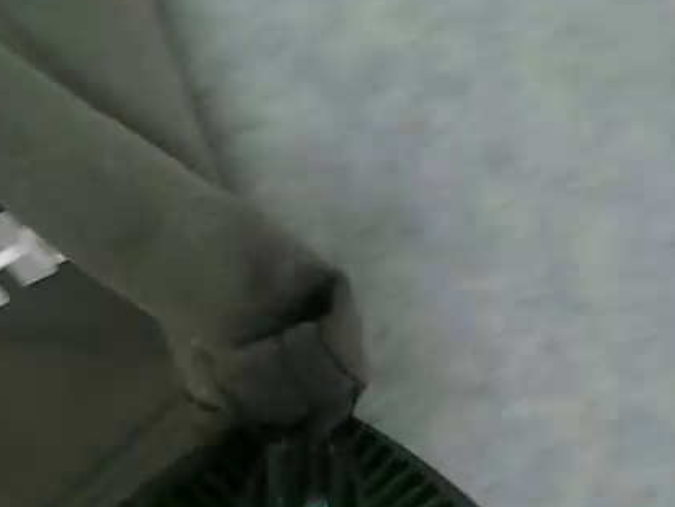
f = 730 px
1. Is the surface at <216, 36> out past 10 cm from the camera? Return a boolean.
true
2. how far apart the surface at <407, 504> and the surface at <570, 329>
22.8 cm
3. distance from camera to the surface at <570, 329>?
31.0 cm
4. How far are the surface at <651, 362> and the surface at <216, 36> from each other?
25.0 cm
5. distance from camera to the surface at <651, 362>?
34.2 cm
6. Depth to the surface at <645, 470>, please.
34.3 cm
